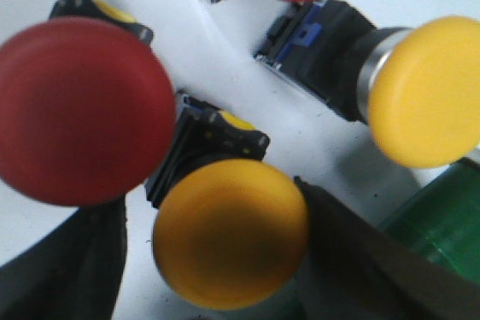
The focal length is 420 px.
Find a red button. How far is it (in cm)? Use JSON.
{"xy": [73, 111], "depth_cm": 8.0}
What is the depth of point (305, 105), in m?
0.182
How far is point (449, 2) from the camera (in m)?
0.186
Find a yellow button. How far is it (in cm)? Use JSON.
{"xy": [230, 240], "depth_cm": 10.0}
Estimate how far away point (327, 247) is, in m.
0.097
